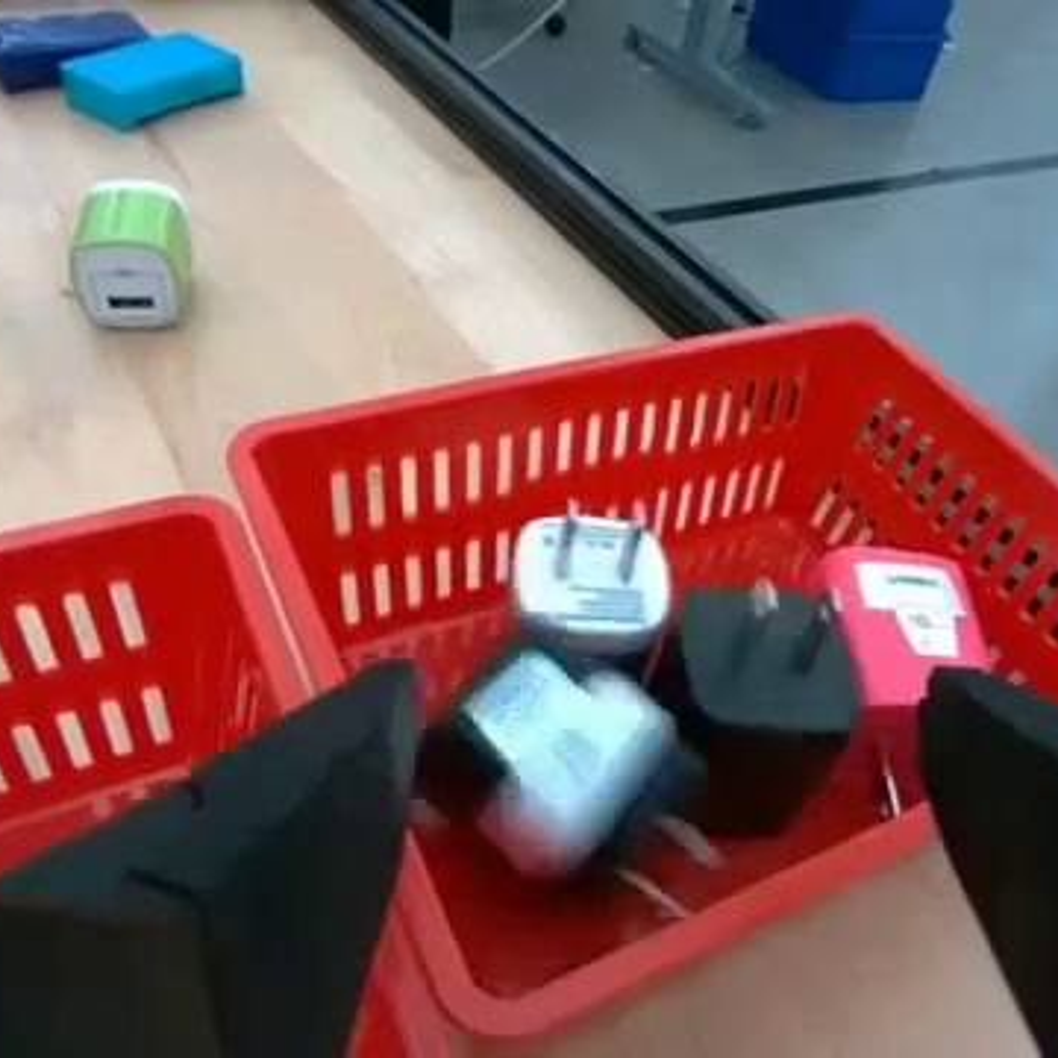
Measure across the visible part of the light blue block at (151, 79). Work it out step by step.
Real size ≈ 6.8 cm
Opposite edges: (68, 102), (238, 57)
Apparent size = sqrt((238 - 68)^2 + (102 - 57)^2) = 176 px
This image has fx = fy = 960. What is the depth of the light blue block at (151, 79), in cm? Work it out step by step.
Distance from the camera = focal length * real size / apparent size = 960 * 6.8 / 176 = 37.1 cm
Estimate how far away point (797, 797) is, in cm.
17.4
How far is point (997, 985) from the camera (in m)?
0.174
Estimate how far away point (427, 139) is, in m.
0.388
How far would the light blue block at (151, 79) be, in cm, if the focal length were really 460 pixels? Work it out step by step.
Distance from the camera = focal length * real size / apparent size = 460 * 6.8 / 176 = 17.8 cm
